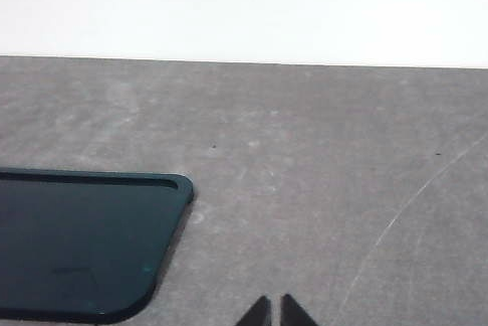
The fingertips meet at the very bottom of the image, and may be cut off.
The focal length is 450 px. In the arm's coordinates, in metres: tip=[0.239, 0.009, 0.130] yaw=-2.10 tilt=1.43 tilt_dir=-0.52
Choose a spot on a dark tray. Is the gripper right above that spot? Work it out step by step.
Dark tray: at (45, 248)
Where the gripper would land: below the image
Offset right in the image ≈ -0.166 m
Offset up in the image ≈ 0.171 m
Image right, in the arm's axes = (cos(yaw), sin(yaw)) = (cos(-2.10), sin(-2.10)) = (-0.505, -0.863)
Image up, in the arm's axes = (-sin(yaw), cos(yaw)) = (0.863, -0.505)
Move = offset right × image right + offset up × image up = -0.166 × (-0.505, -0.863) + 0.171 × (0.863, -0.505) = (0.231, 0.057) m
Goal = tip + move = (0.239, 0.009) + (0.231, 0.057) = (0.470, 0.066) m
Distance to move = √(0.231² + 0.057²) = 0.238 m
Lined up (within 0.02 m)? 0.238 ≥ 0.02, so no
